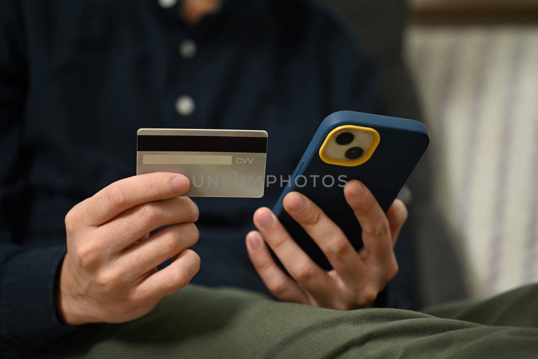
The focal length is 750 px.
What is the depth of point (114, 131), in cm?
70.8
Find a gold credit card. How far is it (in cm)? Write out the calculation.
Pixel: (207, 158)
Opposite edges: (137, 147), (264, 168)
Size in pixels = sqrt((264 - 137)^2 + (168 - 147)^2) = 129 px
True size ≈ 8.4 cm
Distance from the camera = focal length * true size / size in pixels = 750 * 8.4 / 129 = 48.8 cm
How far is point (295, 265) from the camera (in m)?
0.58
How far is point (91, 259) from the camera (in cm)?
49.7
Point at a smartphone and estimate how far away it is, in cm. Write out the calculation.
Pixel: (350, 161)
Opposite edges: (287, 231), (410, 119)
Size in pixels = sqrt((410 - 287)^2 + (231 - 119)^2) = 166 px
True size ≈ 11.6 cm
Distance from the camera = focal length * true size / size in pixels = 750 * 11.6 / 166 = 52.4 cm
